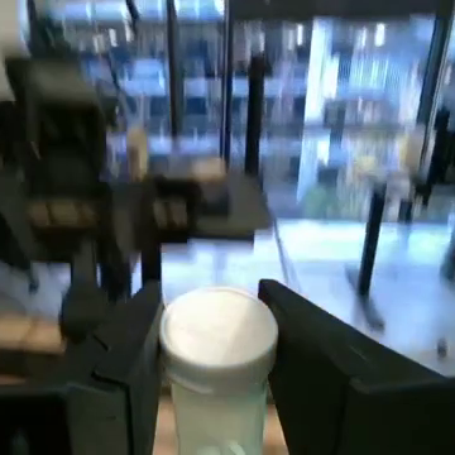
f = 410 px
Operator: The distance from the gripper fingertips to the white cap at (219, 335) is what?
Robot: ~21 millimeters
